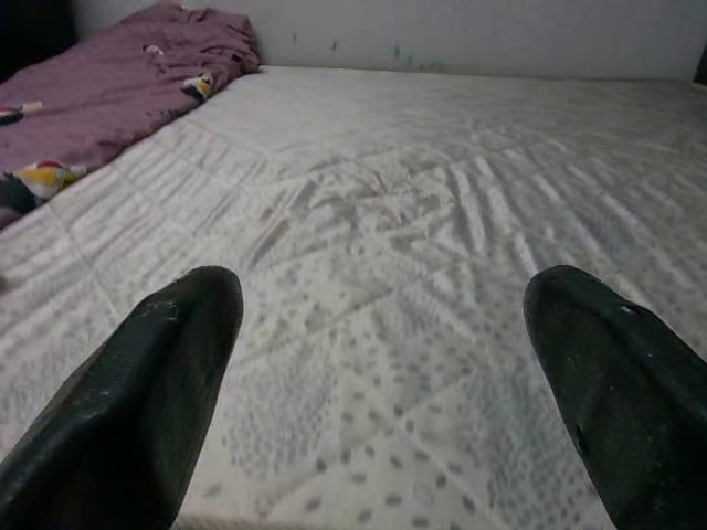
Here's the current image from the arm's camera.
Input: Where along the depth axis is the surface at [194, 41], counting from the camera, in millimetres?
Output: 1160 mm
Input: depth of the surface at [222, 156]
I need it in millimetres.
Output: 680 mm
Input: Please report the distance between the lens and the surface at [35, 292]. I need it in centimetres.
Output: 38.6 cm
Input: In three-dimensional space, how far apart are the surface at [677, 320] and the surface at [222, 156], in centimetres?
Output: 60.3 cm
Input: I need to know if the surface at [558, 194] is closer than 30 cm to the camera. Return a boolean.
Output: False
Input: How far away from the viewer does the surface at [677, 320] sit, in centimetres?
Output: 36.8 cm
